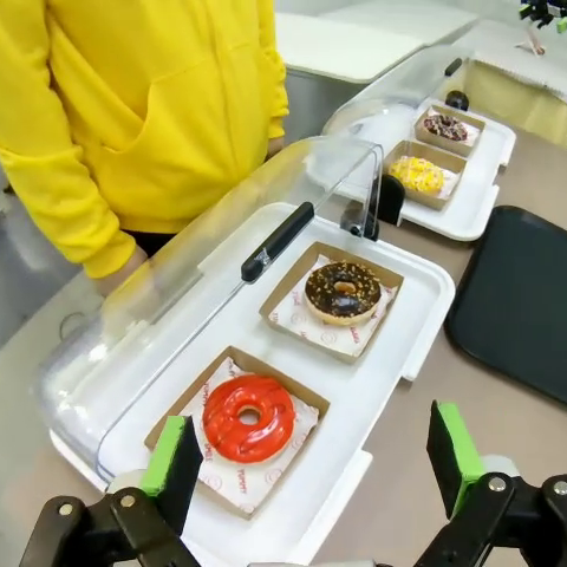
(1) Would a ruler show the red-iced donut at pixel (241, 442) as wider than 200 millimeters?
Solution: no
